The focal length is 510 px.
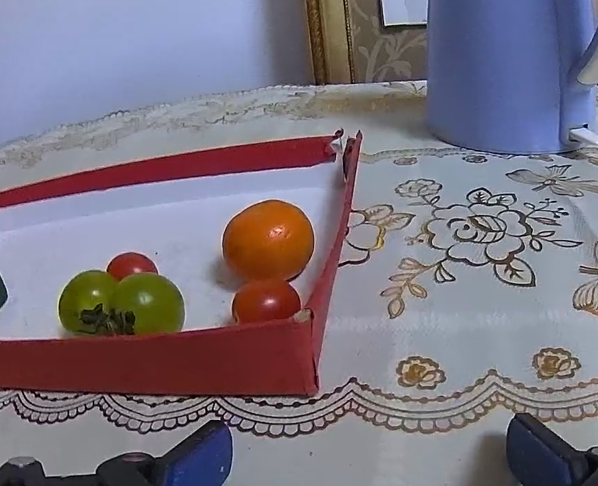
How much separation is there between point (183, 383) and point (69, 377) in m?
0.053

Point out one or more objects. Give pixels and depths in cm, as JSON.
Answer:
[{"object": "embroidered tablecloth", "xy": [513, 287], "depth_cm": 21.5}, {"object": "blue electric kettle", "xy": [507, 12], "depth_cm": 31.9}, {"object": "red tray", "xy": [114, 360], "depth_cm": 17.9}]

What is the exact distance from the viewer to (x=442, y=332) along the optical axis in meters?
0.197

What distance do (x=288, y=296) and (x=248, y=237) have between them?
1.70 inches

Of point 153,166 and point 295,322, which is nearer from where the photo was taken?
point 295,322

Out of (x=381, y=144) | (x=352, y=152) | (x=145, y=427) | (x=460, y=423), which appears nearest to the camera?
(x=460, y=423)

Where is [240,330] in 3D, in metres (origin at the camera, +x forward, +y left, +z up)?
(0.165, 0.019, -0.028)

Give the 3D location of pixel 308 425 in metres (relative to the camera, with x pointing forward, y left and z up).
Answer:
(0.167, -0.002, -0.061)

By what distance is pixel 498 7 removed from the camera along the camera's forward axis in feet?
1.051

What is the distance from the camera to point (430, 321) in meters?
0.204

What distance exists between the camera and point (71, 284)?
21.8cm

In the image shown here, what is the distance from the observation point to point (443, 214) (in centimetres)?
28.3

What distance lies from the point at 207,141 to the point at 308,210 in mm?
222

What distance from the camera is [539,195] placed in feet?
0.957

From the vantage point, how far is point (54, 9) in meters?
0.889

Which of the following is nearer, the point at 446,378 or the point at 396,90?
the point at 446,378

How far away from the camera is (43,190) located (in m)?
0.366
